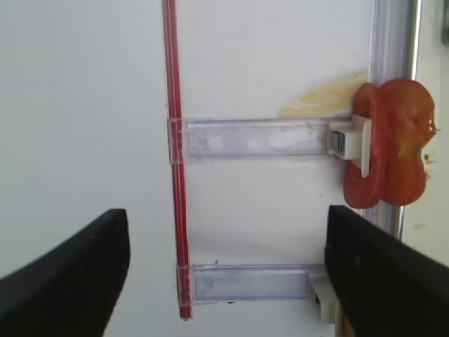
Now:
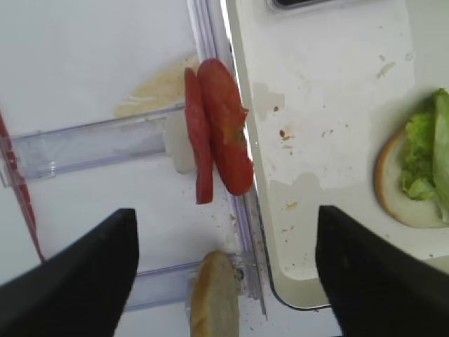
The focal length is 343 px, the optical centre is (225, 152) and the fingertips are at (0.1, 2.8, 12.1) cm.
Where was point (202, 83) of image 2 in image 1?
[386, 99]
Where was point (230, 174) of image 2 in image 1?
[396, 185]
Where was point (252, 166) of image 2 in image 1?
[425, 180]
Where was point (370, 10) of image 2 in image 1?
out of view
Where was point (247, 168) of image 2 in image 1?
[422, 181]
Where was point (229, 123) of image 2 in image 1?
[412, 138]
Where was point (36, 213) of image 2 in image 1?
[186, 193]
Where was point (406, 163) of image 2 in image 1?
out of view
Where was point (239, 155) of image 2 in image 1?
[416, 169]
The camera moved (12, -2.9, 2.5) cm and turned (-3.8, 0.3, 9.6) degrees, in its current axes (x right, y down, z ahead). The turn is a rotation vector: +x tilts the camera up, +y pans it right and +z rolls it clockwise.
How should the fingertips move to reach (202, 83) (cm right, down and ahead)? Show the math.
Match in image 1: (386, 99)
Lens distortion: small
With the camera's turn undone = (386, 99) rotated by (3.8, -0.3, -9.6) degrees = (373, 49)
Parallax in x = 373 − 202 = 171 px
Pixels from centre = 373 − 225 = 148 px
Depth = (focal length × move right − pixels from centre × move ahead) / parallax = (343 × 12 − 148 × 2.5) / 171 = (4116 − 370) / 171 = 3746 / 171 = 21.9 cm
Right of the camera = (x − centre x) × depth / focal length = (202 − 225) × 21.9 / 343 = -1.5 cm
Down from the camera = (y − centre y) × depth / focal length = (83 − 152) × 21.9 / 343 = -4.4 cm
From the fingertips = (right, down, depth) − fingertips = (-1.5, -4.4, 21.9) − (0.1, 2.8, 12.1) = (-1.6, -7.2, 9.8) cm
Would closing now pinch that exact spot? no
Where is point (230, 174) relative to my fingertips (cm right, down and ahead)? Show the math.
Match in image 1: (396, 185)
Lens distortion: small
With the camera's turn undone = (396, 185) rotated by (3.8, -0.3, -9.6) degrees = (395, 134)
Parallax in x = 395 − 230 = 165 px
Pixels from centre = 395 − 225 = 170 px
Depth = (focal length × move right − pixels from centre × move ahead) / parallax = (343 × 12 − 170 × 2.5) / 165 = (4116 − 425) / 165 = 3691 / 165 = 22.4 cm
Right of the camera = (x − centre x) × depth / focal length = (230 − 225) × 22.4 / 343 = 0.3 cm
Down from the camera = (y − centre y) × depth / focal length = (174 − 152) × 22.4 / 343 = 1.4 cm
From the fingertips = (right, down, depth) − fingertips = (0.3, 1.4, 22.4) − (0.1, 2.8, 12.1) = (0.2, -1.4, 10.3) cm
Would closing now pinch that exact spot? no
